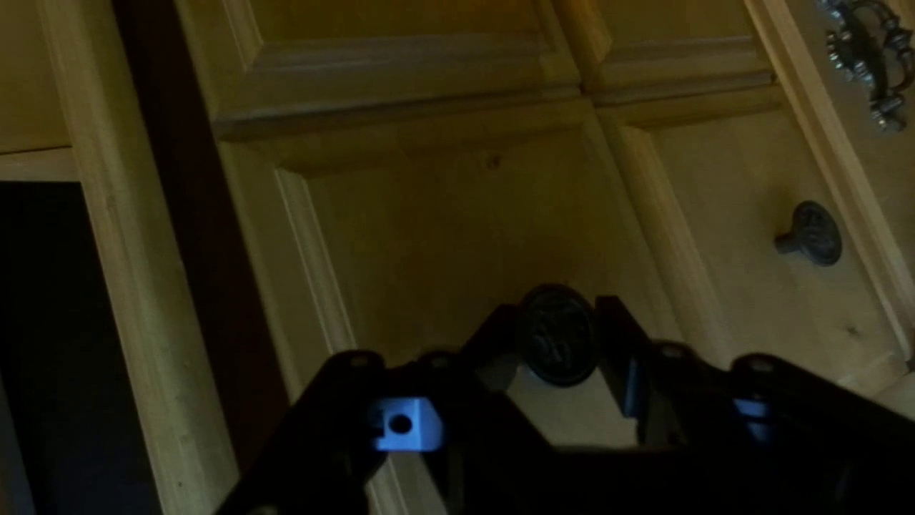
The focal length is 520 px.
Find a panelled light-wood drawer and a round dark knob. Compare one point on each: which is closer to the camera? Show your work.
Panelled light-wood drawer: at (294, 58), depth ≈ 16.4 cm
Round dark knob: at (815, 237), depth ≈ 23.4 cm
Comparison: 16.4 < 23.4
Closer: panelled light-wood drawer
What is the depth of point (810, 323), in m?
0.24
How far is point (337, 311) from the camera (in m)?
0.15
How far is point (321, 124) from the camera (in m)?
0.17
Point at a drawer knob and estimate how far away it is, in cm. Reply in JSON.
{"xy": [856, 51], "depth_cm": 31.4}
